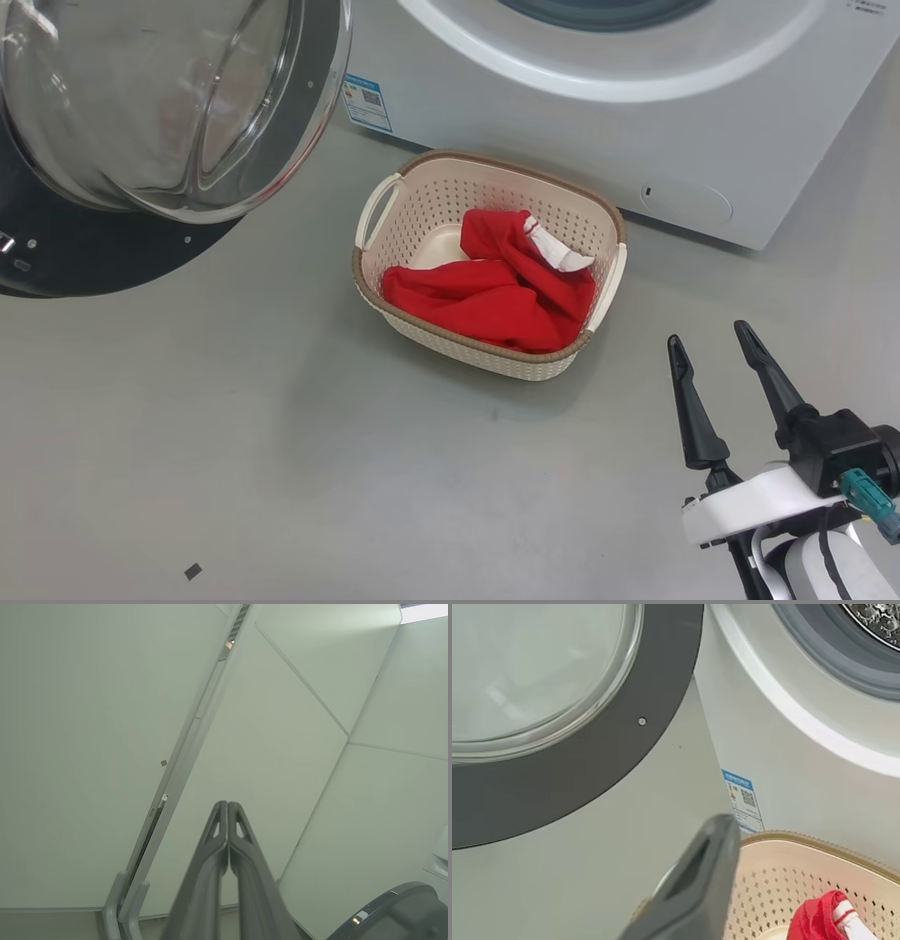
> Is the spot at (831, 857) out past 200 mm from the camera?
Yes.
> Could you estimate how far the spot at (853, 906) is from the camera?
482 mm.
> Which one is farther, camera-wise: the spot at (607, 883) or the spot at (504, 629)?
The spot at (607, 883).
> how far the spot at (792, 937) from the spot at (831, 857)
109 mm.
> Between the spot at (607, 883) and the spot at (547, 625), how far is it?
500 mm.
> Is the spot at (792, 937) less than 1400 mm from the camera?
Yes.
